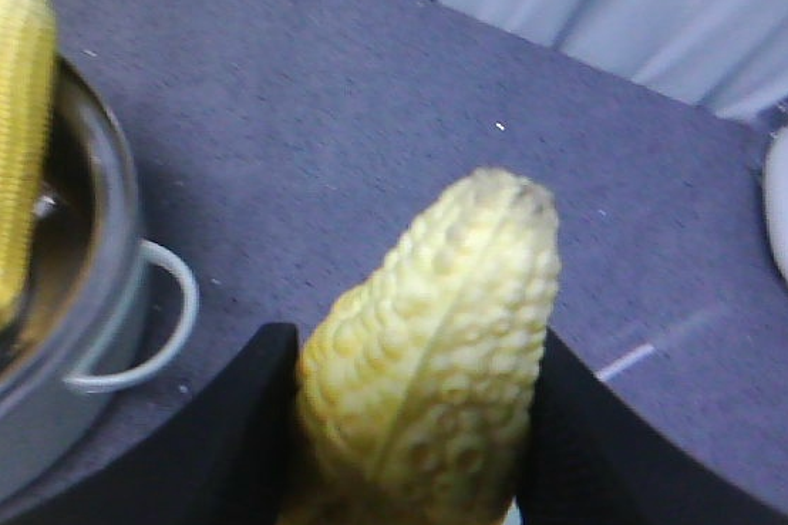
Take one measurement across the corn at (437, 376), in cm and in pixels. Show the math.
Physical size ≈ 3.4 cm
Endpoints: (304, 350), (531, 395)
Apparent size = √((531 - 304)² + (395 - 350)²) = 231 px
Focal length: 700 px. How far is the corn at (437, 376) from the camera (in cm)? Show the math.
Depth = focal length × physical size / apparent size = 700 × 3.4 / 231 = 10.3 cm
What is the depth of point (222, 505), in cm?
7.2
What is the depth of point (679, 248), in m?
0.605
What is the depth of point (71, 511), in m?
0.065
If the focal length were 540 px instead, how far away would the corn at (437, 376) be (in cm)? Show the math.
Depth = focal length × physical size / apparent size = 540 × 3.4 / 231 = 7.9 cm
